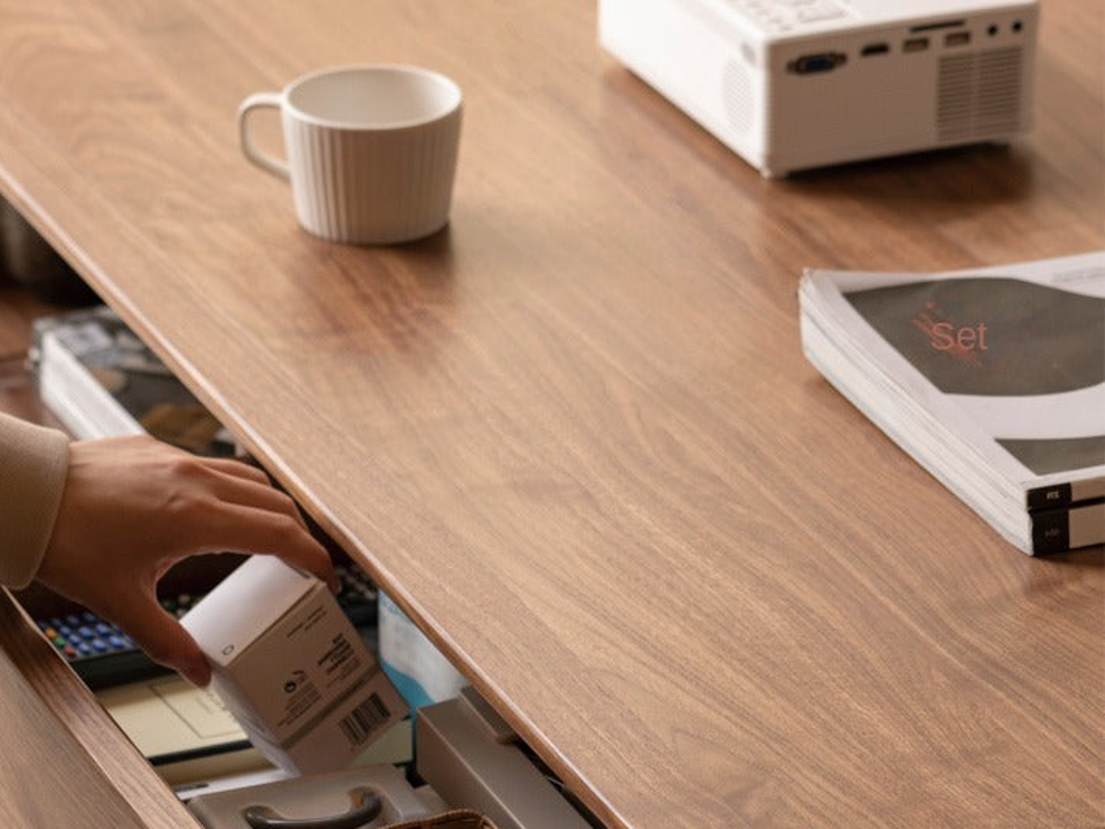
**Quick one: is the white ceramic mug under 0.2 m wide? Write 1 for yes and 0 for no.**
1

